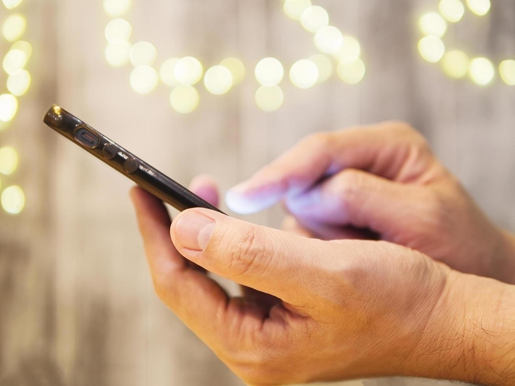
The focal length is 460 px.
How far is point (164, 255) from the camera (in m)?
0.249
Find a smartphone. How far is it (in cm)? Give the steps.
Location: (123, 160)
Endpoints: (46, 112), (221, 211)
Apparent span = sqrt((221 - 46)^2 + (211 - 112)^2) = 201 px
Physical span ≈ 9.3 cm
Distance = focal length * physical span / apparent span = 460 * 9.3 / 201 = 21.3 cm
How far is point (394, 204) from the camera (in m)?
0.292
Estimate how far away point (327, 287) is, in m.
0.198
